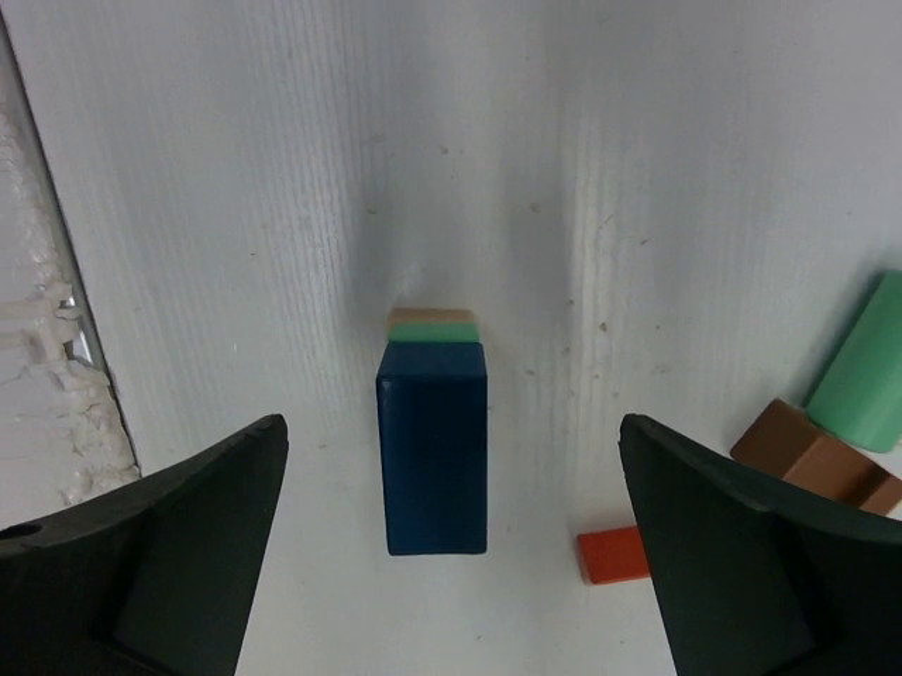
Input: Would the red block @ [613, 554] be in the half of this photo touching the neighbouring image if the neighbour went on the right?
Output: yes
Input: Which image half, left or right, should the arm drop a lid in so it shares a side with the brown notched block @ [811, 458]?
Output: right
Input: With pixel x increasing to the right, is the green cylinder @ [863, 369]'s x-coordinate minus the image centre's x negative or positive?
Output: positive
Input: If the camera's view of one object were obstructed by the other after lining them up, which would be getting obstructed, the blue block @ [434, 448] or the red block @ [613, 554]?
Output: the red block
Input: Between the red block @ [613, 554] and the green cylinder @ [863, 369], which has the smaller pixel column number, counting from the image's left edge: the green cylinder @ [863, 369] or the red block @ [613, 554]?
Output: the red block
